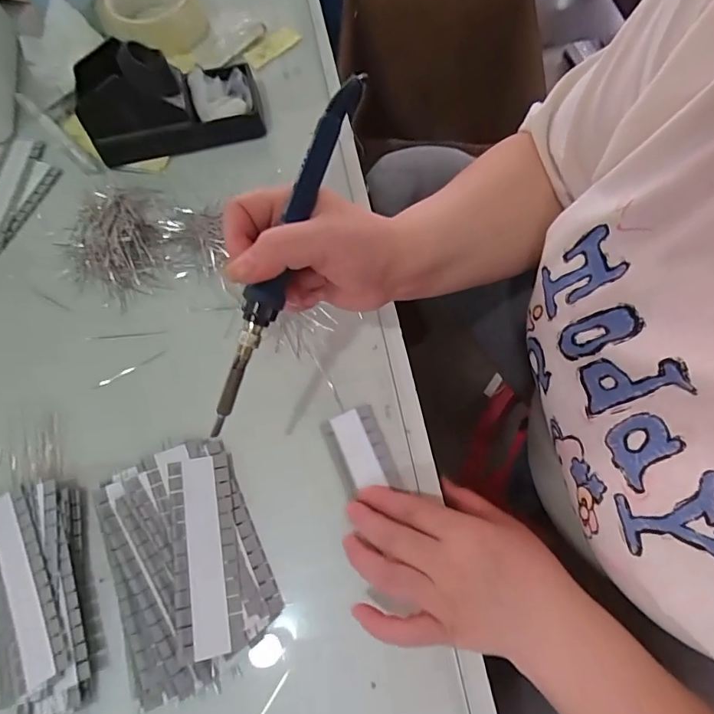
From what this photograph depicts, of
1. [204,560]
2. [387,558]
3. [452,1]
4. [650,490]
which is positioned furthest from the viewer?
[452,1]

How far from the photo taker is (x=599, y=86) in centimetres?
27.6

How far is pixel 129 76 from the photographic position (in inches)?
16.47

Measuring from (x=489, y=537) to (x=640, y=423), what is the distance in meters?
0.11

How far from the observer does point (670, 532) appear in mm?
223

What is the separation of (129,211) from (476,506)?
39.3cm

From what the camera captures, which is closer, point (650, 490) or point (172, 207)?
point (650, 490)

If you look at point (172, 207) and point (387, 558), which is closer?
point (387, 558)

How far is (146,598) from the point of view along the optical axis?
0.30 m

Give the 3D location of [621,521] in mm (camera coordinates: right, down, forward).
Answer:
(148, 92, 248)

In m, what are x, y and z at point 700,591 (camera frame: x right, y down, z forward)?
(0.168, 0.115, 0.212)

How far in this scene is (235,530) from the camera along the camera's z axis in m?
0.33

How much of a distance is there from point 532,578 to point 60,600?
30.0 cm

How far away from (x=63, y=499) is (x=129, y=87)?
1.108 feet

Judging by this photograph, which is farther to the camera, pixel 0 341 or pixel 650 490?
pixel 0 341

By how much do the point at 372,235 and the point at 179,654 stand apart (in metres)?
0.28

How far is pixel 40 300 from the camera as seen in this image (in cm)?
42.4

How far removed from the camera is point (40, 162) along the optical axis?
0.48 metres

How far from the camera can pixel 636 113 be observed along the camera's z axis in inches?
9.25

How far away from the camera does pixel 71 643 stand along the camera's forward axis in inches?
11.85

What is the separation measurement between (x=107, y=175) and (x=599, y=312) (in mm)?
455

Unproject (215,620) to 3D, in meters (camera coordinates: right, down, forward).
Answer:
(-0.088, 0.166, 0.296)

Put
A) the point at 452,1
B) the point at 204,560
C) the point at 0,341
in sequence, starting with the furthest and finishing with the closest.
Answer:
1. the point at 452,1
2. the point at 0,341
3. the point at 204,560
